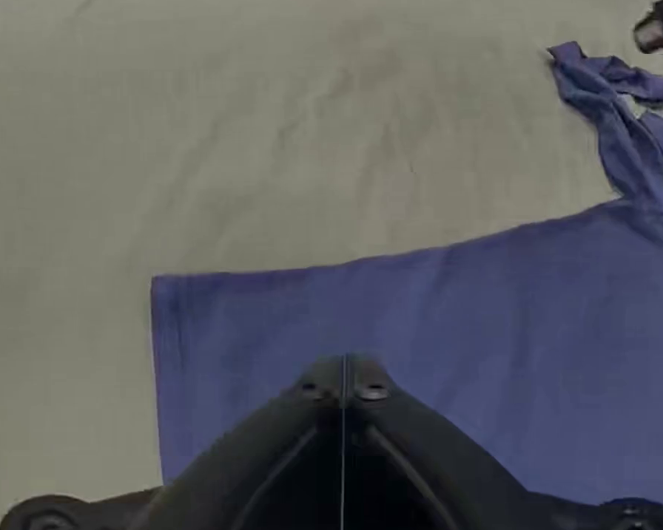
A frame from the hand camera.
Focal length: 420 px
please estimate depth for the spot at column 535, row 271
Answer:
It's about 0.282 m away.
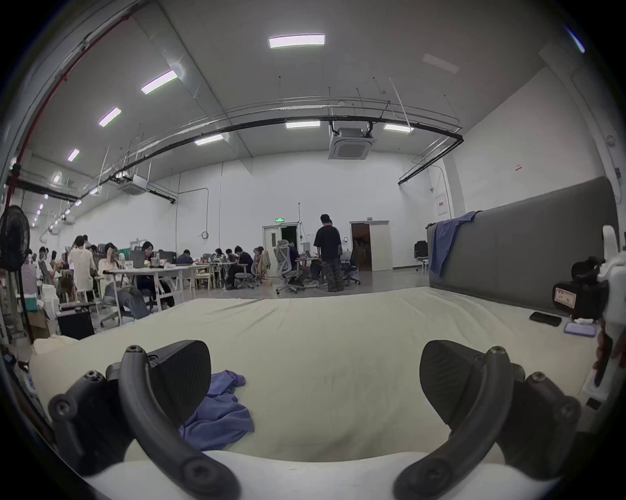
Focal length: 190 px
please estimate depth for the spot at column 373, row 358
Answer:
It's about 0.482 m away.
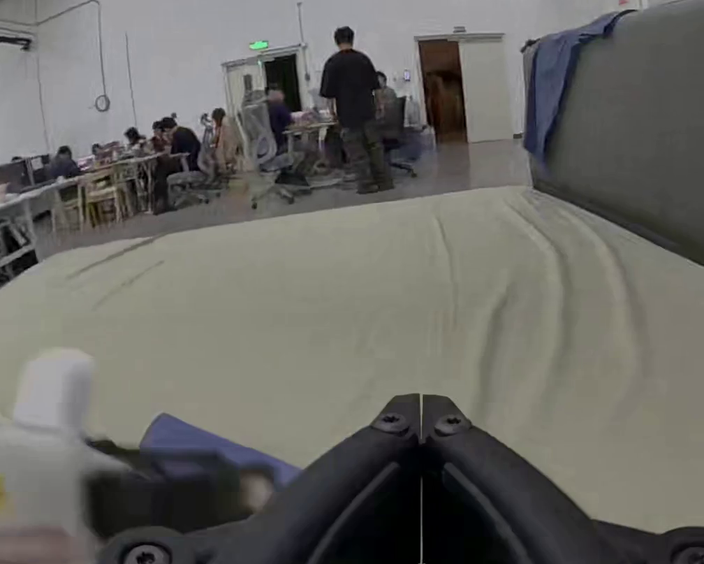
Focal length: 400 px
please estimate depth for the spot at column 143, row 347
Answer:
It's about 0.667 m away.
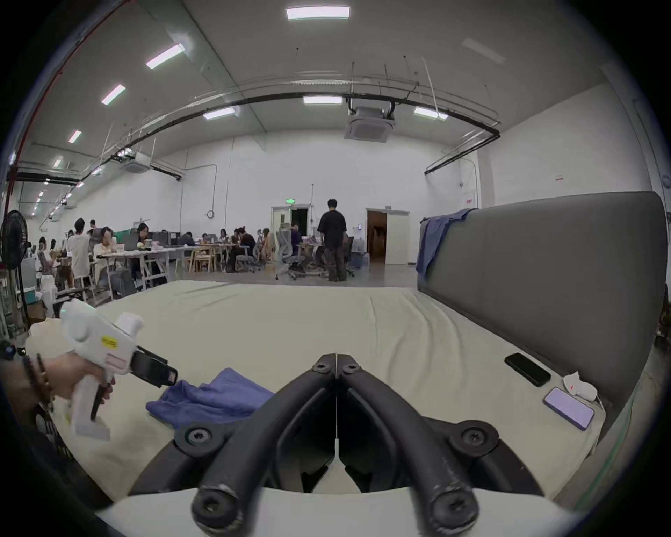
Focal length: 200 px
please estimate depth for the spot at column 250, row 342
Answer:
It's about 0.589 m away.
